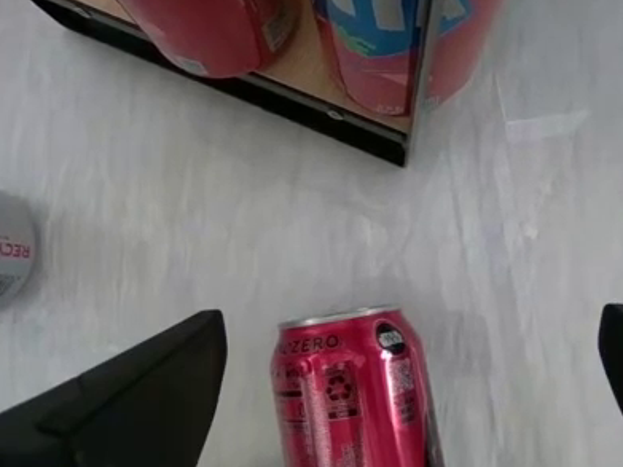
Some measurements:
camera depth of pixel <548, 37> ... 0.258 m
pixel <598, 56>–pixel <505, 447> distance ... 0.199 m
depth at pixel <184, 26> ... 0.185 m
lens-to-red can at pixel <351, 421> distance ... 0.181 m
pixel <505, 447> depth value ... 0.231 m
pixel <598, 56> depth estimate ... 0.253 m
